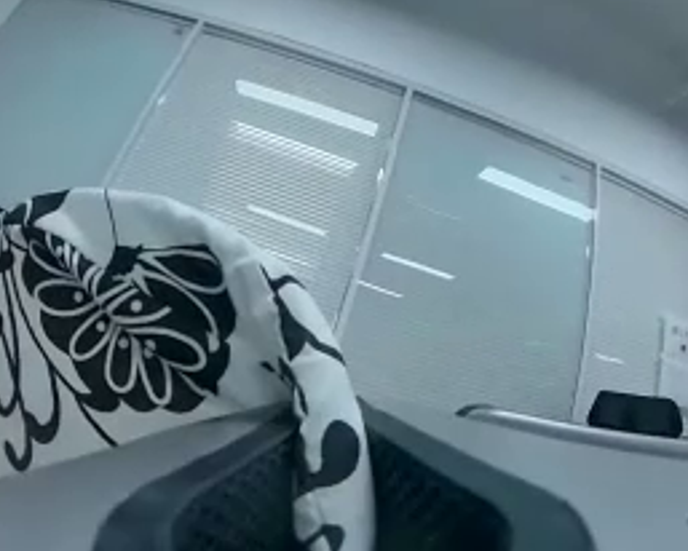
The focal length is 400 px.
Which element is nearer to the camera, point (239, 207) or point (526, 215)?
point (239, 207)

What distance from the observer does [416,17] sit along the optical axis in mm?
1847

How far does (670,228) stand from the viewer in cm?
189.5

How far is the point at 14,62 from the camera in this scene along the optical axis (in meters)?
1.443

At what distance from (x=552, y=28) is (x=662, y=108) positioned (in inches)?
35.18

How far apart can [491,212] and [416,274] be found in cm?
45.7

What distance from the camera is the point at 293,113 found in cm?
163.6

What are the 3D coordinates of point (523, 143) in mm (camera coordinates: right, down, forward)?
(882, -616, 1809)

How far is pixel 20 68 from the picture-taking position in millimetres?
1446

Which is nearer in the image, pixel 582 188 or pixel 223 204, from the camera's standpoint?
pixel 223 204

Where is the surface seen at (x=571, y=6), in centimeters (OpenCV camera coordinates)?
(152.3, -166.8, 206.5)

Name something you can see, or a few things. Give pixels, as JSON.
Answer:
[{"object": "fabric", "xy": [89, 338]}]

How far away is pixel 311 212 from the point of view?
5.181 ft

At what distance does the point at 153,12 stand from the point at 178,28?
0.610 ft

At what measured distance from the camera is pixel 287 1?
1734 mm

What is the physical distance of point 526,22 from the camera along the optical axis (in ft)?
6.468

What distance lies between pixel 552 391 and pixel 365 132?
4.483 ft
